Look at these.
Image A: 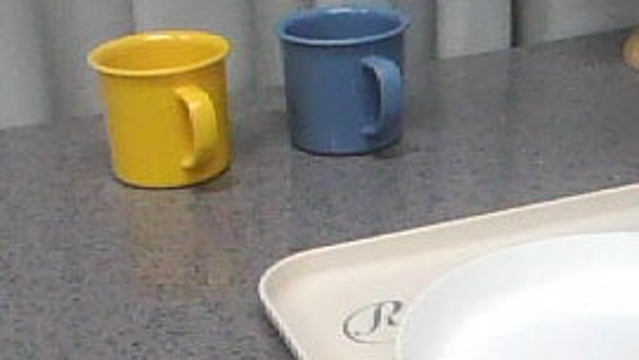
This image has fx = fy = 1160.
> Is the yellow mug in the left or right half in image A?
left
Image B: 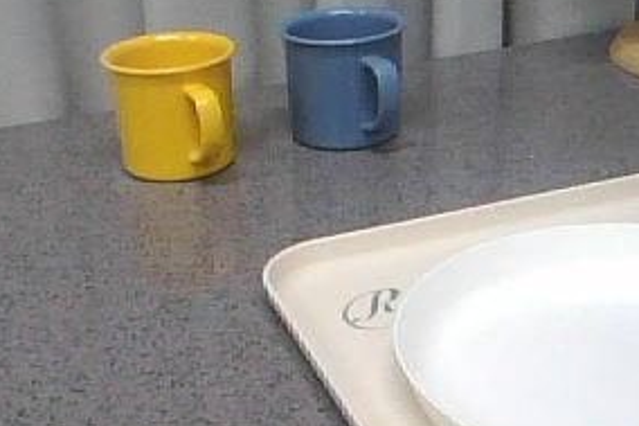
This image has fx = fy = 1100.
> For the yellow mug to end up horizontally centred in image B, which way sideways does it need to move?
right
